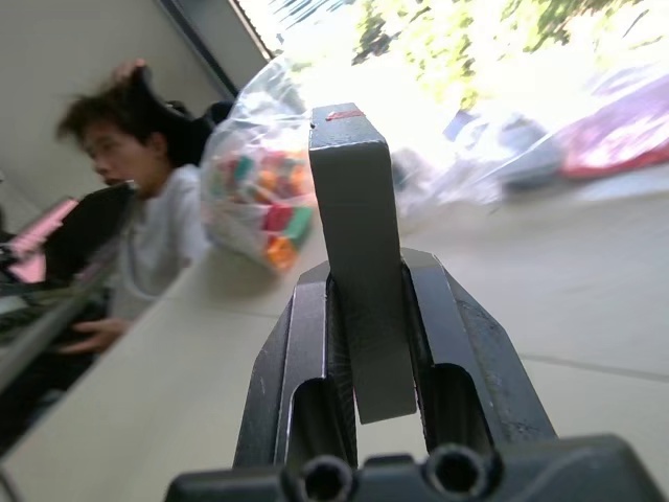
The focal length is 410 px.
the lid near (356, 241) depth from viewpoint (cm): 8.2
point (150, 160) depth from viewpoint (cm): 93.6
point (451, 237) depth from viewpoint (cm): 40.4
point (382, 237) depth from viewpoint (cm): 8.2
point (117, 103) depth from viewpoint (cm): 89.1
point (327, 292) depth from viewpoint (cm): 8.2
